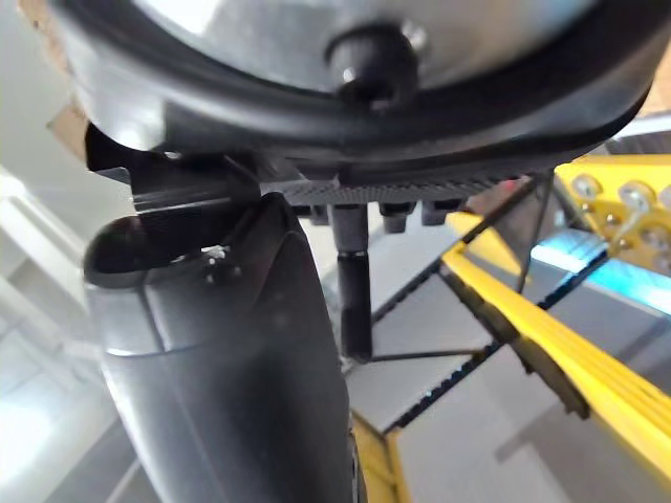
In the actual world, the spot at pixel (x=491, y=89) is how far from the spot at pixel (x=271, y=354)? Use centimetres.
6.3
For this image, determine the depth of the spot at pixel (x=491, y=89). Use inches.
2.1
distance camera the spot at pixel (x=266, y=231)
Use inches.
2.6
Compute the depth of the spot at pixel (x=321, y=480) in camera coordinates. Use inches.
2.9
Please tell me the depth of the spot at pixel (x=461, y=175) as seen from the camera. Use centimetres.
6.9
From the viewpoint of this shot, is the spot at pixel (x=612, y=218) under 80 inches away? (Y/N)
Y
